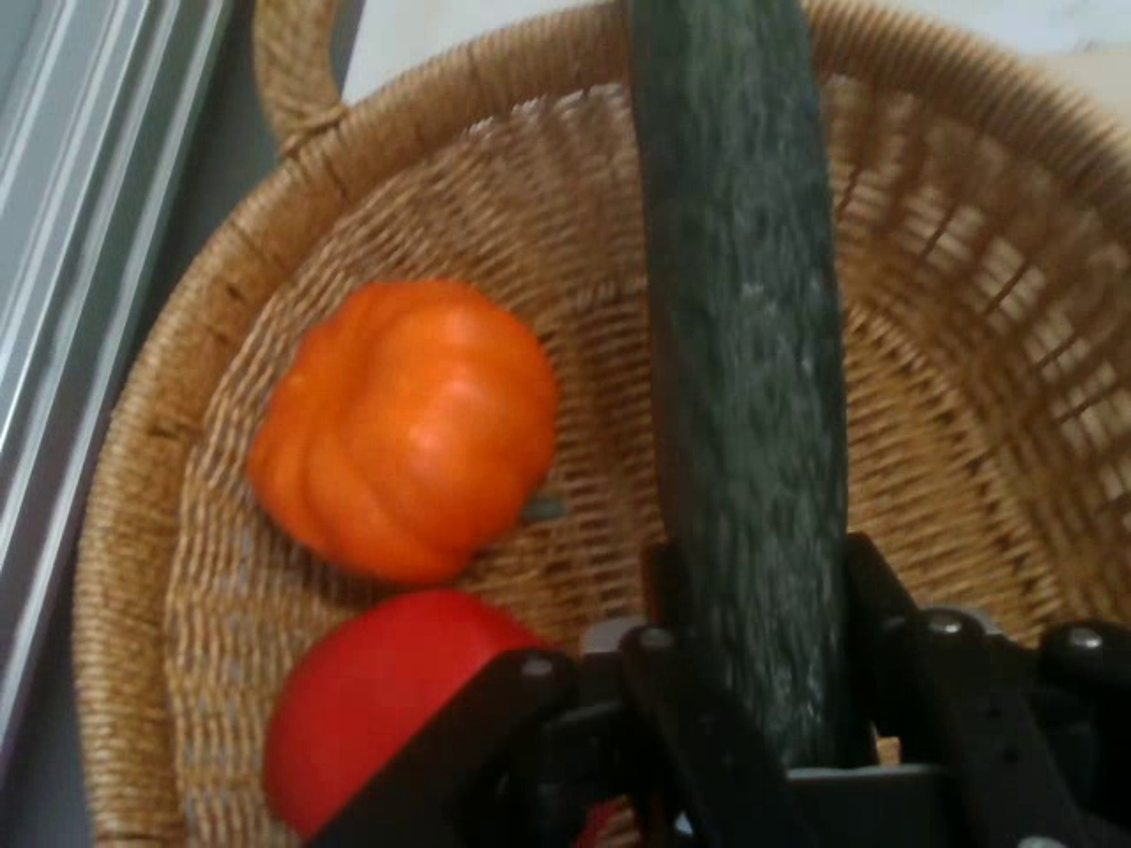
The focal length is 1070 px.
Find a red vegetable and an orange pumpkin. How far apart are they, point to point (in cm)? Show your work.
Red vegetable: at (380, 700), depth ≈ 22.5 cm
Orange pumpkin: at (403, 430), depth ≈ 23.5 cm
Offset across the image ≈ 5.7 cm
Depth offset = 23.5 - 22.5 = 1.0 cm
Total distance = √(offset across the image² + depth offset²) = √(5.7² + 1.0²) = 5.8 cm
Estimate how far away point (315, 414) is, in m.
0.253
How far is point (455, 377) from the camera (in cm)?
24.0
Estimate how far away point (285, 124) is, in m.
0.270
